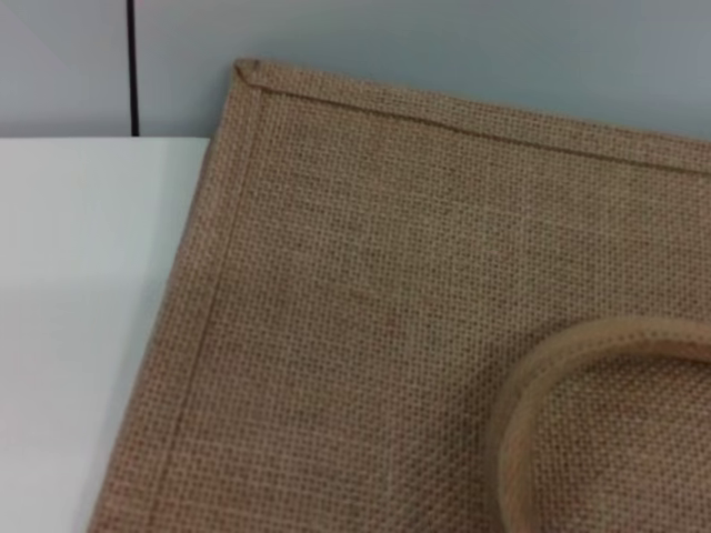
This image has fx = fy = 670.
How much farther than the spot at 153,494 is the spot at 499,254 from the camera? A rough figure will do.
5 centimeters

Would the spot at 350,282 be more than 16 centimeters from the camera in this shot?
yes

Which of the spot at 36,436 and the spot at 646,183 is the camera farther from?
the spot at 646,183

Quick check: how far is the spot at 646,183 from the spot at 350,282? A rough figure will do.
12 centimeters

How far back from the lens is the spot at 654,384? A rough figure will do.
23 centimeters

Tell me the distance from the viewpoint to the spot at 261,482. A rough figure will do.
20 centimeters

What distance separates the spot at 36,436 from the spot at 654,384? A rough figure will do.
20 centimeters

Please give distance of the spot at 153,494 from the spot at 499,254. A rough figure will do.
14 centimeters

